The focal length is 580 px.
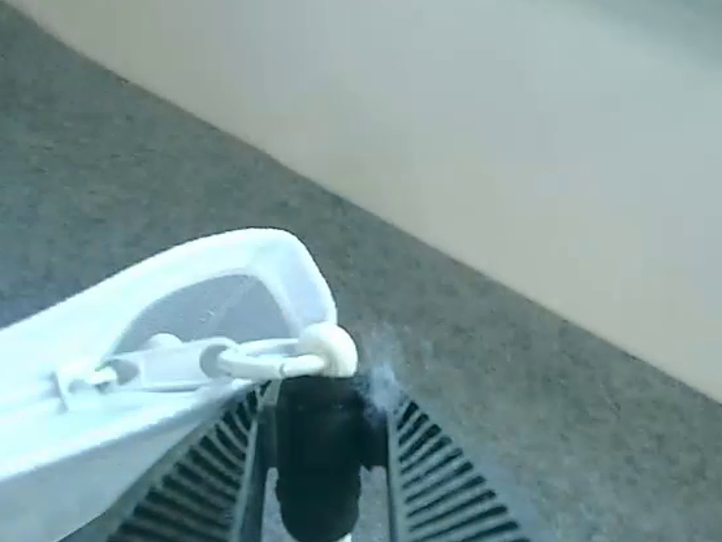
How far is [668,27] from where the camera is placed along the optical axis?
0.36 metres

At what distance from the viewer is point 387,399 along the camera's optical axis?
116 millimetres

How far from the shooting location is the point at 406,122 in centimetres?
48.5

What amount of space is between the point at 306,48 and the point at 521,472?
14.55 inches

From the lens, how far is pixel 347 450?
0.382 ft

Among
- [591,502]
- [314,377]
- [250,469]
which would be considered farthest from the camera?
[591,502]

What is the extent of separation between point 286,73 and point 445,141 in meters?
0.15

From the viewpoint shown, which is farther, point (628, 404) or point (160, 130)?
point (160, 130)

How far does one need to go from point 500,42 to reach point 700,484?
33.2 cm

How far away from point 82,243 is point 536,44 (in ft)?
1.12

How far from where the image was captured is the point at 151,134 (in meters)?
0.52

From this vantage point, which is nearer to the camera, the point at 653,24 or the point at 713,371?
the point at 653,24

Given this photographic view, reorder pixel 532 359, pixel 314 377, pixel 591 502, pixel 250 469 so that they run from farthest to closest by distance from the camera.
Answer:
1. pixel 532 359
2. pixel 591 502
3. pixel 314 377
4. pixel 250 469

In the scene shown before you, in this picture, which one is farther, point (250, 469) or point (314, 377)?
point (314, 377)

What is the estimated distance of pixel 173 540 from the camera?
82mm

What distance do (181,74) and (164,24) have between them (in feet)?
0.15

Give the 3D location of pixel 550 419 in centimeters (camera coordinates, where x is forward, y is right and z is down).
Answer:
(39.5, 12.8, 10.0)

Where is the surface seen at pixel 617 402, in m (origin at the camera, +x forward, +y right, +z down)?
(0.425, 0.186, 0.096)

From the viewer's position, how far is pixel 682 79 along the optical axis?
14.71 inches

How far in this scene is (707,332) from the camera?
44.2cm

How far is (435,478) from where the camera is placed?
96 millimetres

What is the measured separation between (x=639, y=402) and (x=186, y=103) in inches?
18.58

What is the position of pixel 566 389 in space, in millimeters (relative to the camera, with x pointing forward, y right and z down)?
(420, 148, 85)
